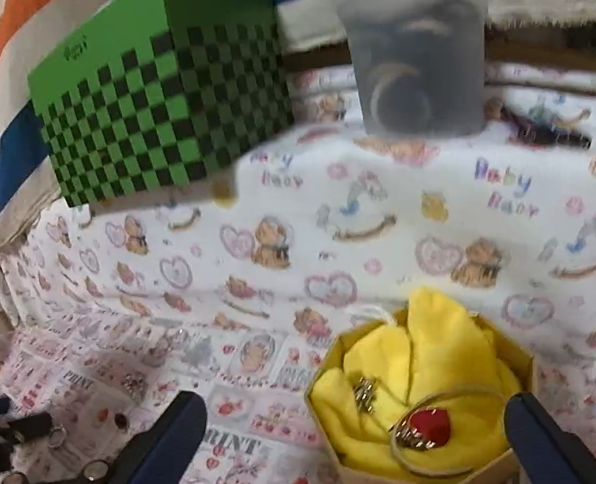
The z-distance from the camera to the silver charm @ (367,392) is 7 inches.
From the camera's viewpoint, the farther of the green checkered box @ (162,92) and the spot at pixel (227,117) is the spot at pixel (227,117).
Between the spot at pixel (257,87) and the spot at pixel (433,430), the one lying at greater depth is the spot at pixel (257,87).
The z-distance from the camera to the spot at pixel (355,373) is 8 inches.
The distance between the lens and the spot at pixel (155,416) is 9 inches.
